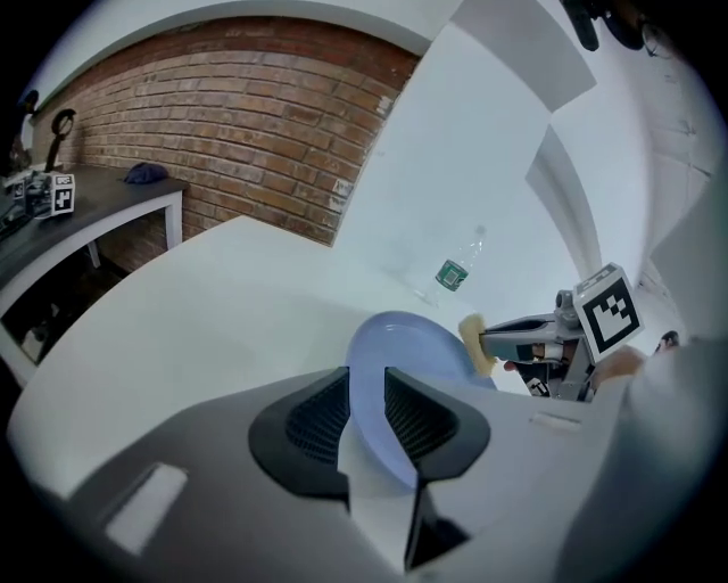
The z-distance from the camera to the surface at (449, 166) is 34.2 cm.
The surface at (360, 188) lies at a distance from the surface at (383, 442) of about 45.2 cm.
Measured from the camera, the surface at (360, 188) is 37.1 cm away.
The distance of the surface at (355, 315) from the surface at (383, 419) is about 15.8 cm.
